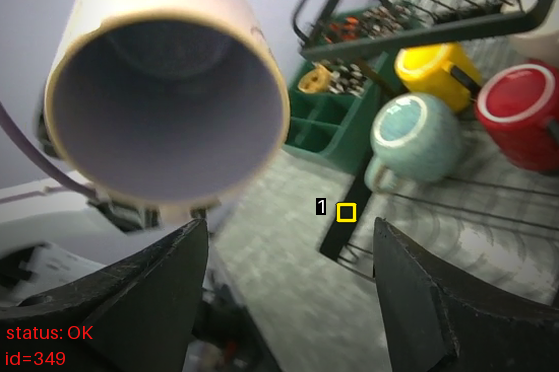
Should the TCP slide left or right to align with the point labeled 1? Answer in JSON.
{"result": "right"}
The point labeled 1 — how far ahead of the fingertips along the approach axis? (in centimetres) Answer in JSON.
{"result_cm": 24.6}
